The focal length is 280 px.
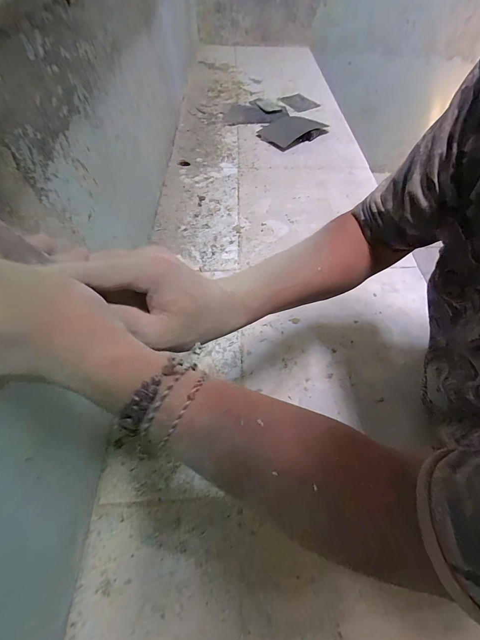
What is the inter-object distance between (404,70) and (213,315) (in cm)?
221.0

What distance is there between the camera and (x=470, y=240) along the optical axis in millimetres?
220

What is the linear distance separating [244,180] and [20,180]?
610 millimetres

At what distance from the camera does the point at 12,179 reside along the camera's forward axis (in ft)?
0.87

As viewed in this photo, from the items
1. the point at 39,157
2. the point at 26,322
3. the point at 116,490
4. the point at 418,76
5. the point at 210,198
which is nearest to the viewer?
the point at 26,322

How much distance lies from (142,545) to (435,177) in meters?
0.52

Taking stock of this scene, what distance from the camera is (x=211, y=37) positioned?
1403 millimetres

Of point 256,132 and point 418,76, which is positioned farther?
point 418,76

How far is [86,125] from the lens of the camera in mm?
386

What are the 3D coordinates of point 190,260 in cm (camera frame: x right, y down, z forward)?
(-10.3, -13.9, 62.7)

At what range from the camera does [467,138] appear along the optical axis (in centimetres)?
19.4

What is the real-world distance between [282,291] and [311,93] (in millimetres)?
1269

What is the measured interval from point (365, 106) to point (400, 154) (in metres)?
0.45

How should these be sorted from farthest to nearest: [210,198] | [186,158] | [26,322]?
1. [186,158]
2. [210,198]
3. [26,322]

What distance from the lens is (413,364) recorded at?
482mm

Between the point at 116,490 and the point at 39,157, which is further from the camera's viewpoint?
the point at 116,490

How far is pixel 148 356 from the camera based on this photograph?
0.18 m

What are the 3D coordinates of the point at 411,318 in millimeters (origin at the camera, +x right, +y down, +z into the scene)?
(339, -9, 527)

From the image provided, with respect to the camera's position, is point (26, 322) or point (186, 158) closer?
point (26, 322)

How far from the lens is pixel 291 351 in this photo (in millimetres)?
505

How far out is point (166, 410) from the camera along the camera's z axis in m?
0.16

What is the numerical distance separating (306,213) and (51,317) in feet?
2.20

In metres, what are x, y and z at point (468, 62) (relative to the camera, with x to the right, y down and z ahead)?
(1.379, -1.560, 1.449)
